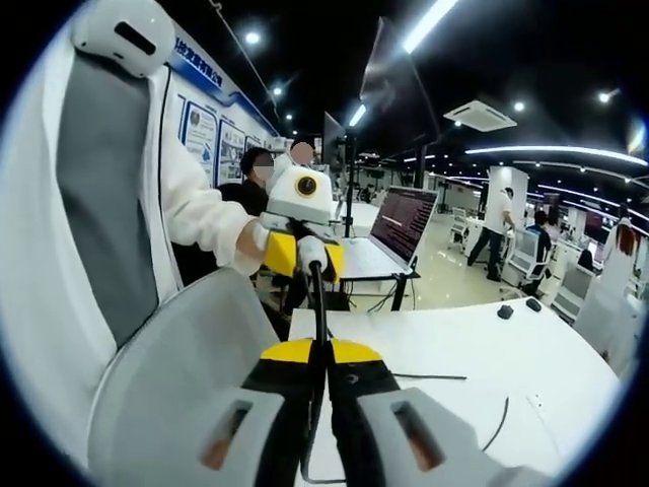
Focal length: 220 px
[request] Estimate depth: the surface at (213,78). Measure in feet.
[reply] 5.3 feet.
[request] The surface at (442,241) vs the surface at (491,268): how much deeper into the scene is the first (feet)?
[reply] 5.8 feet.
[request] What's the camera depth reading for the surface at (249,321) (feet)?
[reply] 1.2 feet.
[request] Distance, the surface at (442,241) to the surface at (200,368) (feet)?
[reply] 16.9 feet.
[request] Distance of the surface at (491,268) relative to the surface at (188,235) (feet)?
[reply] 12.5 feet.
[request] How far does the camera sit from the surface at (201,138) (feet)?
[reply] 5.7 feet.
